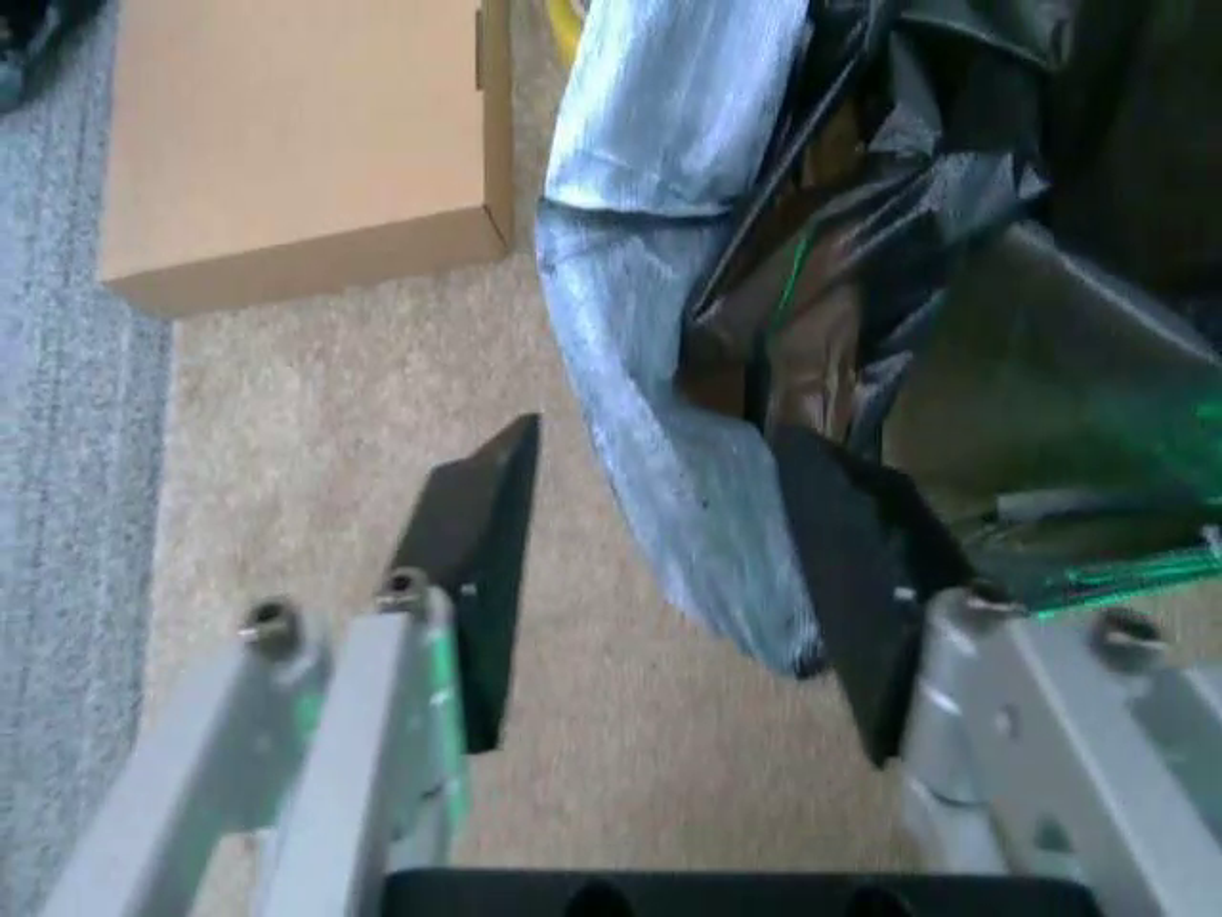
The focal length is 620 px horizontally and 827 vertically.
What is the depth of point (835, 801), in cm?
36.7
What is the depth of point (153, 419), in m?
0.477
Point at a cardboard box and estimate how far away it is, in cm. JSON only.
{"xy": [308, 148], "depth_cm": 42.8}
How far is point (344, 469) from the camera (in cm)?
44.2
